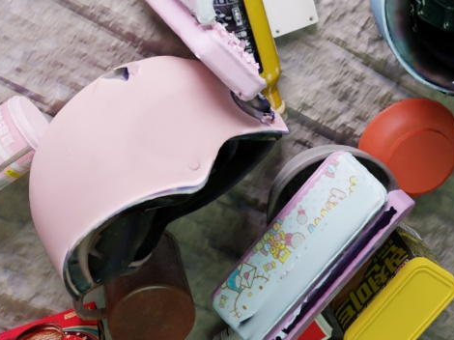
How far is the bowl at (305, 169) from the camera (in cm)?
94.3
